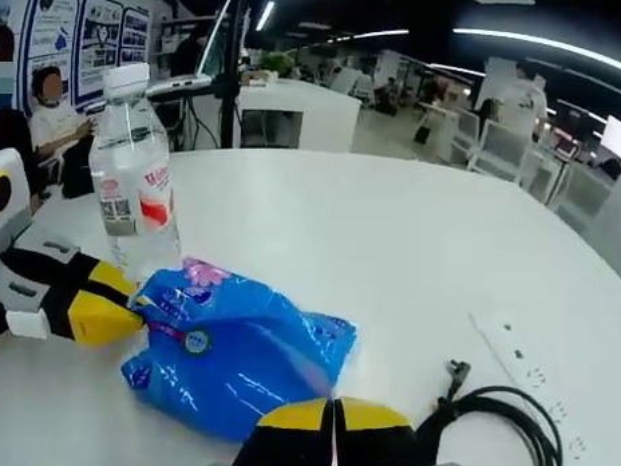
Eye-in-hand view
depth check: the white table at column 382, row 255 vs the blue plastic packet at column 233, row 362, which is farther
white table
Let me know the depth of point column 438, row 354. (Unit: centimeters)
19.3
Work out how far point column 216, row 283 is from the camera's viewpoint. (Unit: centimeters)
15.9
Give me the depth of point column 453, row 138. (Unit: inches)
125.6
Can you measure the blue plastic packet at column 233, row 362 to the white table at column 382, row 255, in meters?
0.207
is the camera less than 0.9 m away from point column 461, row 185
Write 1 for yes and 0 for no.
1
